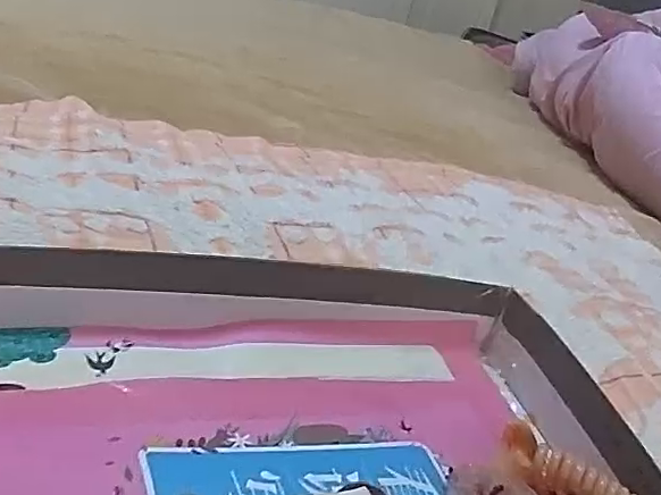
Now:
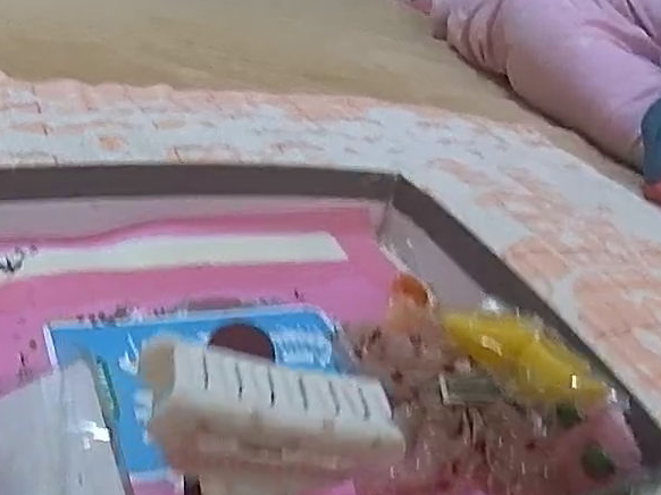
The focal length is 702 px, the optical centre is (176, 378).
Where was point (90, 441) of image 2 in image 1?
out of view
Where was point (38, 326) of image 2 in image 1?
[133, 448]
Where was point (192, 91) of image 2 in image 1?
[286, 146]
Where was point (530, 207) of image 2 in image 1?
[624, 318]
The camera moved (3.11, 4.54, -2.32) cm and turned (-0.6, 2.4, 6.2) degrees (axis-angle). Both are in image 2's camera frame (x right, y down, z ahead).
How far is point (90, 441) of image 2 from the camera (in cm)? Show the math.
In image 1: out of view, so can't triangulate
Depth ≈ 20.1 cm
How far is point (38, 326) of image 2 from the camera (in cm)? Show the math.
In image 1: (133, 448)
Lens distortion: small
With the camera's turn undone = (133, 448) rotated by (0.6, -2.4, -6.2) degrees = (111, 447)
Parallax in y = 447 - 326 = 121 px
Pixels from centre = 447 - 378 = 69 px
Depth = (focal length * move down - pixels from centre * move ahead) / parallax = (702 * 4.54 - 69 * (-2.32)) / 121 = (3187.08 - (-160.08)) / 121 = 3347.16 / 121 = 27.7 cm
